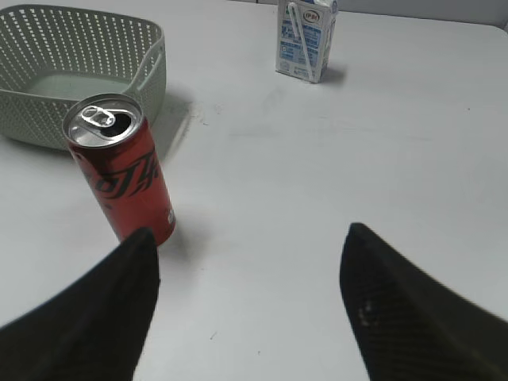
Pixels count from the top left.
Centering the tool tip on the cola calls for a sideways translation of 9.0 cm left.
The horizontal offset in the image from the tool tip to the basket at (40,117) is 20.4 cm left.
The fingertips would draw level with the basket after a forward move of 28.3 cm.
The forward offset of the cola from the gripper's fingertips along the approach axis is 15.9 cm.
